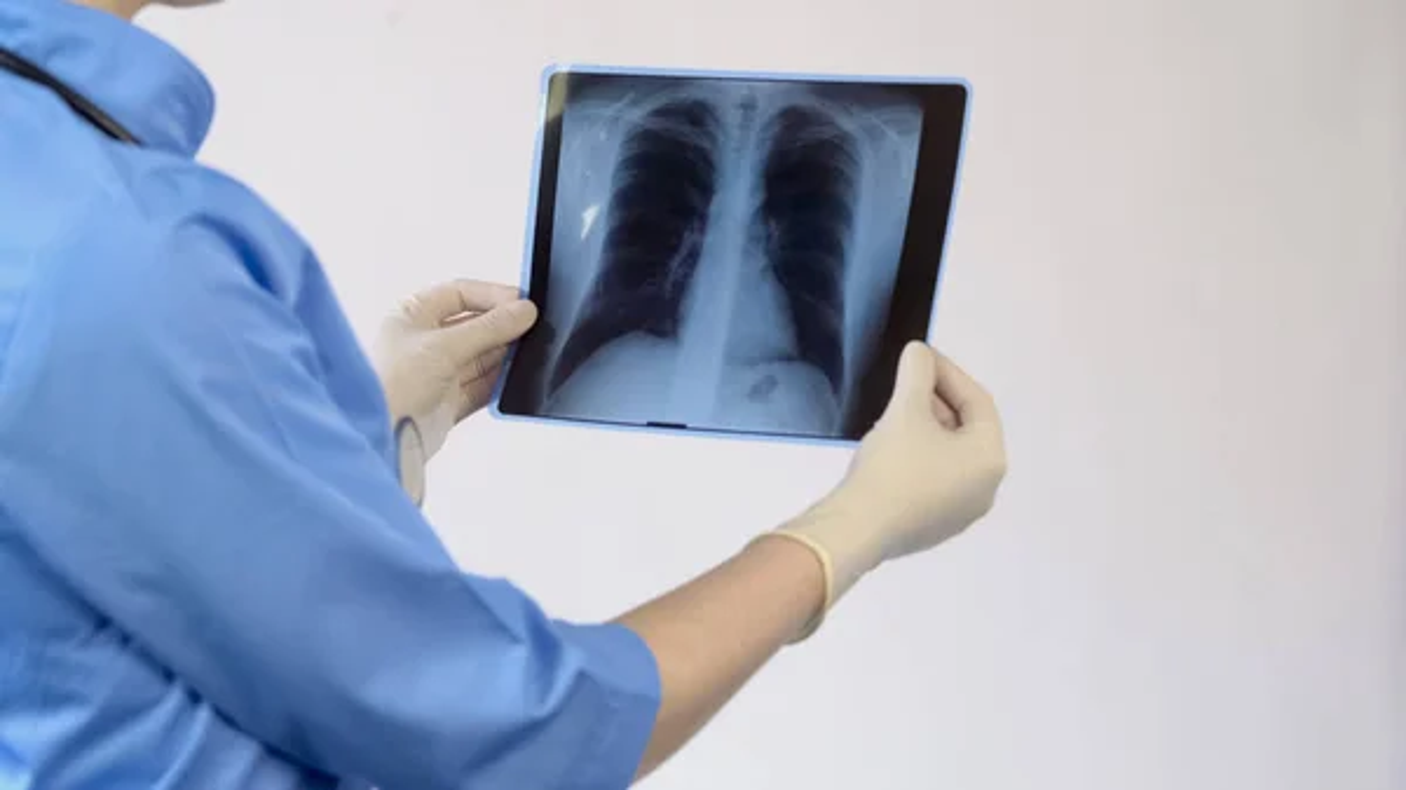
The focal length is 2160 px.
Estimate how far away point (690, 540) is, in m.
1.829
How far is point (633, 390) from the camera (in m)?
1.418
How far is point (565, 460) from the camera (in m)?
1.864
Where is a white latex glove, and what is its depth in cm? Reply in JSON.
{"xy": [910, 474], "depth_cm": 129.8}
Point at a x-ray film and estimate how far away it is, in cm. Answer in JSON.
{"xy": [732, 247], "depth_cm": 142.3}
